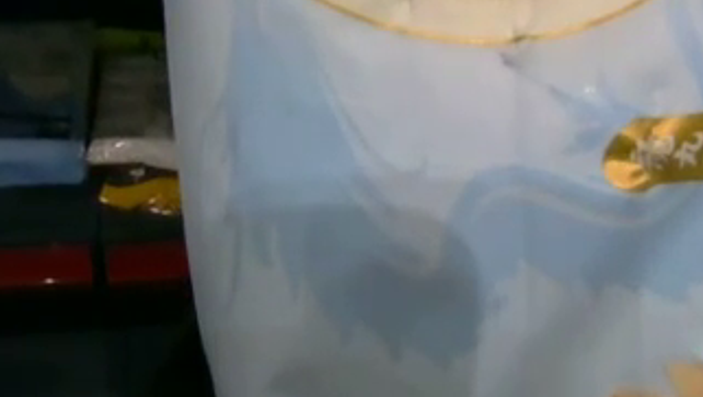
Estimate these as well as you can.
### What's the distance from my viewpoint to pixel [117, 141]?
Depth: 71.6 cm.

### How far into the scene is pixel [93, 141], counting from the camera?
That's 72.3 cm.

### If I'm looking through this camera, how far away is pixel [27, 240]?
It's about 70.8 cm away.

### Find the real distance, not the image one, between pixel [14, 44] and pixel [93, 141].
It comes to 14.6 cm.

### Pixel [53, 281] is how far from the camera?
Approximately 72.5 cm.

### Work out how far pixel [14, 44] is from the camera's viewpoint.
It's about 77.0 cm away.

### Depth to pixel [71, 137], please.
It's 71.7 cm away.

